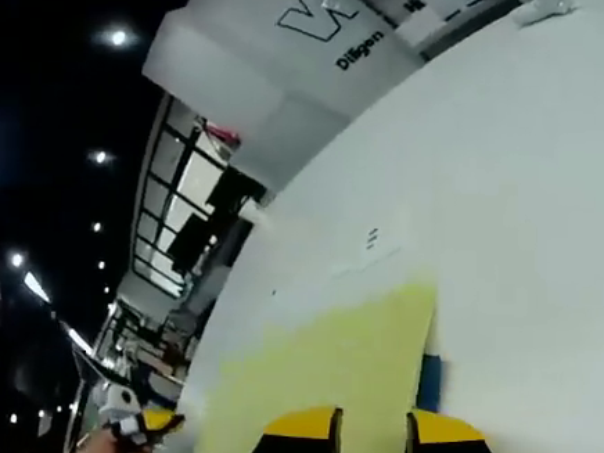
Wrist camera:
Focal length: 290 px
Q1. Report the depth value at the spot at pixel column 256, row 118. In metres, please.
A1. 2.468 metres.

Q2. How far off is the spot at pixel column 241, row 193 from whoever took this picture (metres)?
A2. 2.962 metres.

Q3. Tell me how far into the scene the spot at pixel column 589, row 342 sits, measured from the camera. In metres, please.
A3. 0.067 metres.

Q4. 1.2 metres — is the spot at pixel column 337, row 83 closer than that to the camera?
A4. No.

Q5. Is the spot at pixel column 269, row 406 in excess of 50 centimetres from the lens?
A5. No.

